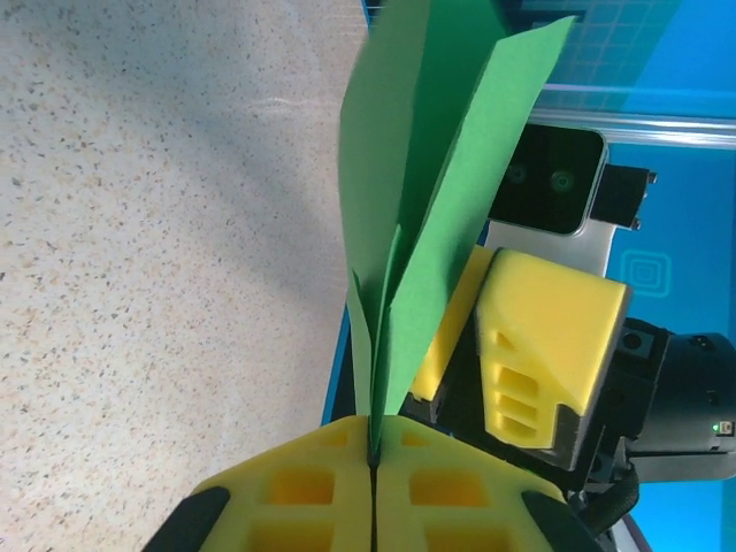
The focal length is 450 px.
Comparing the green paper sheet at 426,173 with pixel 480,526, the object at greater depth is the green paper sheet at 426,173.
Comparing pixel 711,53 with pixel 228,18, the object at greater depth is pixel 711,53.
Comparing pixel 22,428 with pixel 179,179, the object at greater depth is pixel 179,179.
In camera coordinates, pixel 106,411 has a depth of 11 in.
